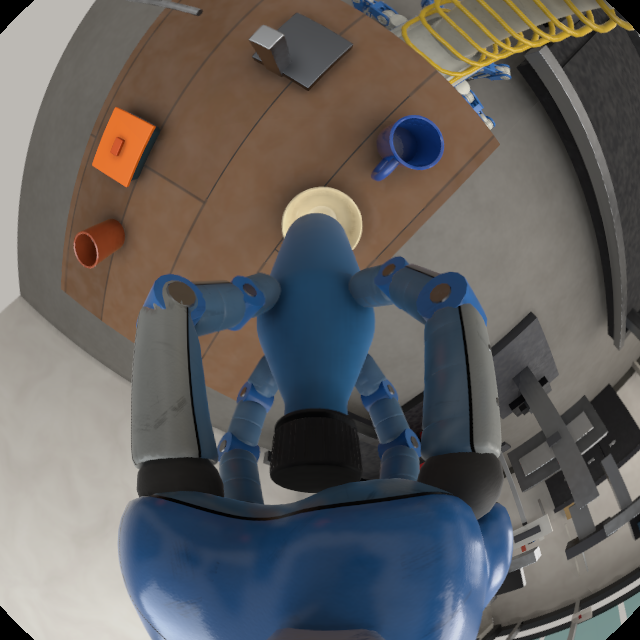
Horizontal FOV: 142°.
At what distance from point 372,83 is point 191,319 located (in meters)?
0.40

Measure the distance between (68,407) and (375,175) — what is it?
236.2 centimetres

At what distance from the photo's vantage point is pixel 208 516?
1.18 inches

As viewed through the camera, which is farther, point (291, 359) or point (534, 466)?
point (534, 466)

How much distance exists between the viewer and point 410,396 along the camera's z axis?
1.84 metres

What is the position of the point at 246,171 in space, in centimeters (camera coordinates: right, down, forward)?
(-10.9, -22.0, 33.0)

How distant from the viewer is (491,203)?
102.8 cm

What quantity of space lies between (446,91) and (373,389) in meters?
0.43

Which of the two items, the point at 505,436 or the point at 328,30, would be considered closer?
the point at 328,30

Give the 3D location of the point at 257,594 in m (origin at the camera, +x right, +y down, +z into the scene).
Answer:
(-0.008, 0.034, 0.018)

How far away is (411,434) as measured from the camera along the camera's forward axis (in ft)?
0.40

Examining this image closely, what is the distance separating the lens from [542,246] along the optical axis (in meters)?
1.13

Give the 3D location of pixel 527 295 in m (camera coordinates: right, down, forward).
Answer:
(1.385, -0.164, 1.333)

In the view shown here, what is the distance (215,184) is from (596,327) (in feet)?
10.37

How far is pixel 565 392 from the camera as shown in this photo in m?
2.08

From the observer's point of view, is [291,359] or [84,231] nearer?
[291,359]

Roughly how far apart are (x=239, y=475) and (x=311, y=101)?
1.359 feet

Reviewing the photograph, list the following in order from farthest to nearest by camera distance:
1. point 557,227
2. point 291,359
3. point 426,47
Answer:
point 557,227 > point 426,47 > point 291,359

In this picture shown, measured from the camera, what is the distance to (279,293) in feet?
0.39

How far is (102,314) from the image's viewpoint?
18.45 inches

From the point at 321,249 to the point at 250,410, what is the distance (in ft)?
0.33

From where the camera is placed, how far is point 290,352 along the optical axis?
101mm

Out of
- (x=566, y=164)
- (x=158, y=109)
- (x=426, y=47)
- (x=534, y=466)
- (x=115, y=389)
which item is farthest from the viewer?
(x=115, y=389)
